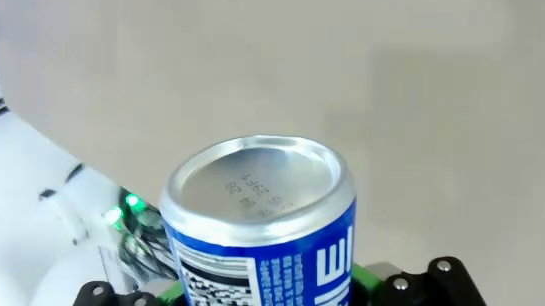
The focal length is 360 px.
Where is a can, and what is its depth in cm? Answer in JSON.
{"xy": [258, 208], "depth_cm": 8.8}
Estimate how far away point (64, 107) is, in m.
0.43
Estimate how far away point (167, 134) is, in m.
0.35
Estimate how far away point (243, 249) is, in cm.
8.2
